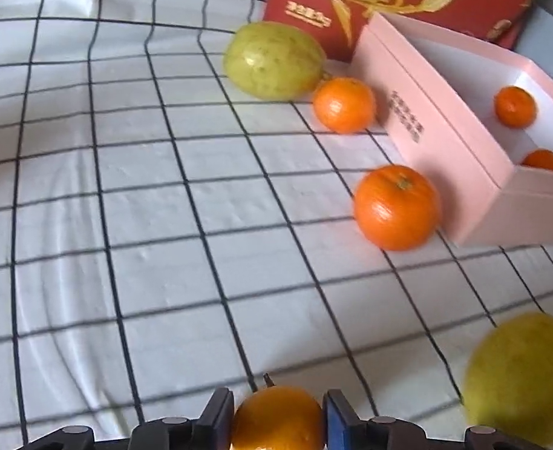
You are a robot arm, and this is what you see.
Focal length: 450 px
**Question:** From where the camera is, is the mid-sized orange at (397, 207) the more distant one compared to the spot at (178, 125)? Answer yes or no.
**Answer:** No.

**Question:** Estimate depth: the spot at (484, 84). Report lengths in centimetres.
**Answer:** ~40.6 cm.

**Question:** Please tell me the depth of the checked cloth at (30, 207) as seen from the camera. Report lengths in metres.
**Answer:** ~0.211 m.

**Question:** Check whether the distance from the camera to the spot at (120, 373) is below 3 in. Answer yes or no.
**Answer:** No.

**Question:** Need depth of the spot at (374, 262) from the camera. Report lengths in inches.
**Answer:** ~9.4 in.

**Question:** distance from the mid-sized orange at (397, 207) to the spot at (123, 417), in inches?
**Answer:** ~6.2 in.

